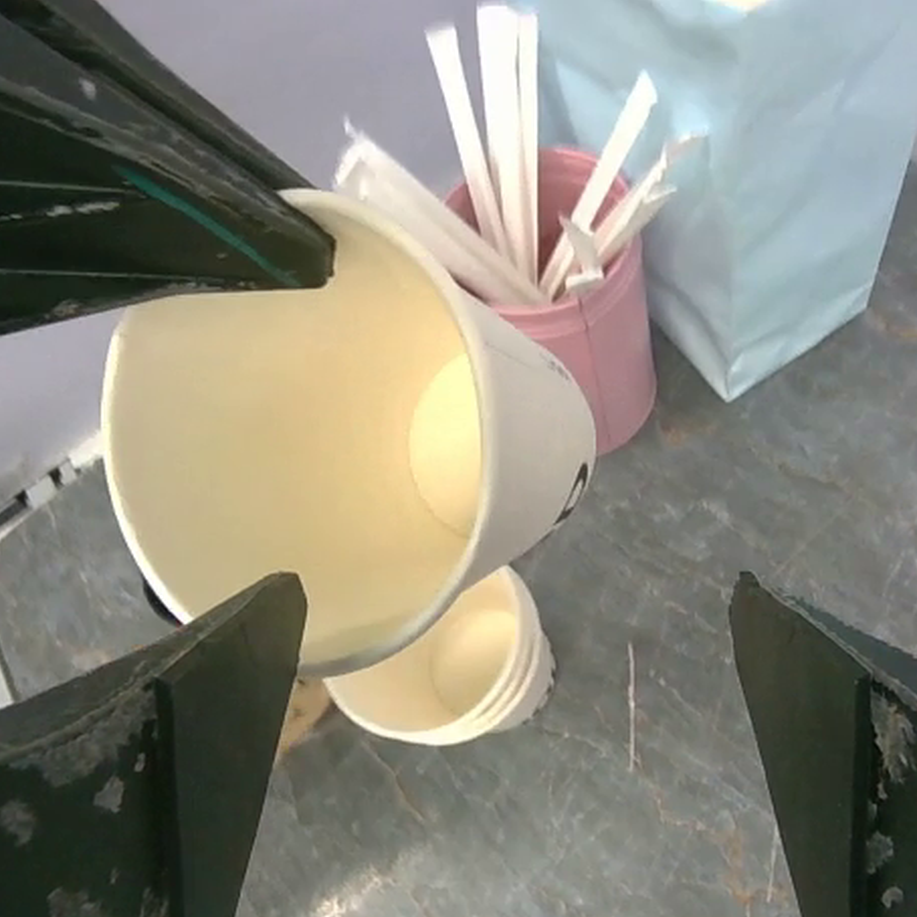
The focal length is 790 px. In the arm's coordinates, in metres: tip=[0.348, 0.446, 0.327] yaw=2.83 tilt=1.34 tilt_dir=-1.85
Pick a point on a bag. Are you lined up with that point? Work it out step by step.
Bag: at (802, 89)
Spot straight below the gripper: (517, 594)
Error right in the image ≈ 0.100 m
Error up in the image ≈ 0.227 m
Image right, in the arm's axes = (cos(yaw), sin(yaw)) = (cos(2.83), sin(2.83)) = (-0.952, 0.307)
Image up, in the arm's axes = (-sin(yaw), cos(yaw)) = (-0.307, -0.952)
Move = error right · image right + error up · image up = 0.100 · (-0.952, 0.307) + 0.227 · (-0.307, -0.952) = (-0.165, -0.185) m
Target = tip + move = (0.348, 0.446) + (-0.165, -0.185) = (0.183, 0.261) m
Length of the move = √((-0.165)² + (-0.185)²) = 0.248 m
Lined up (within 0.02 m)? 0.248 ≥ 0.02, so no
